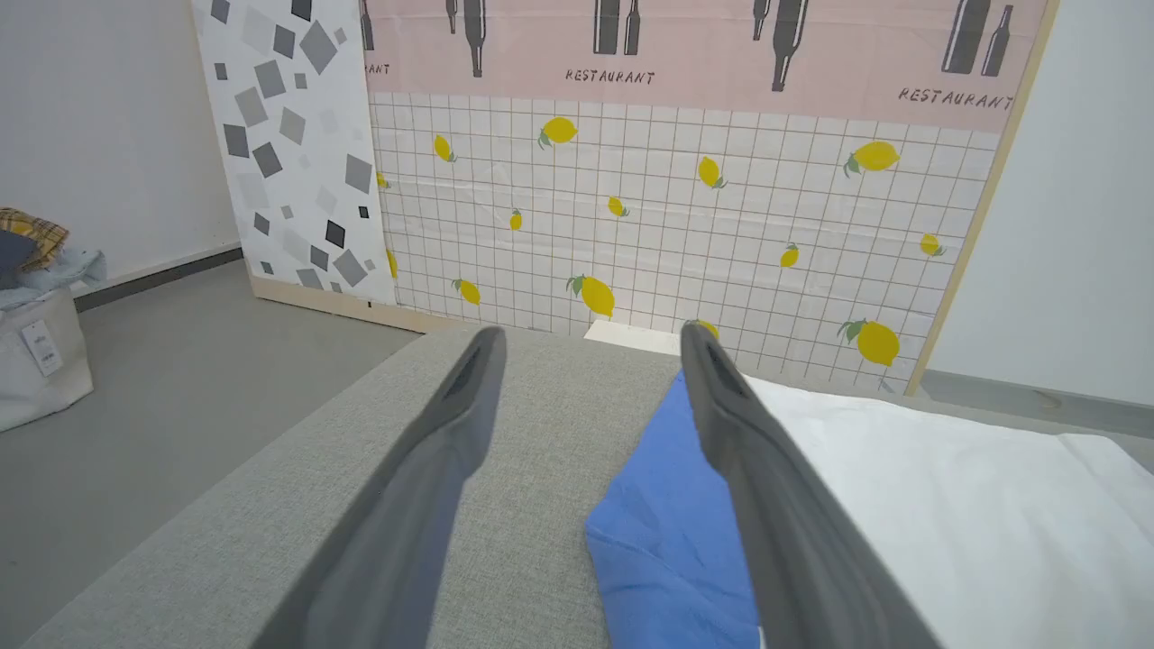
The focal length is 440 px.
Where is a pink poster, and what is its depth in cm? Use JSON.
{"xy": [911, 61], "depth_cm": 71.4}
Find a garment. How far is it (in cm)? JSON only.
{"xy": [663, 539], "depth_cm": 27.0}
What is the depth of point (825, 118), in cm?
78.2
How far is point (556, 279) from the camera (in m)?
1.07
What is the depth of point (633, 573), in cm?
25.1
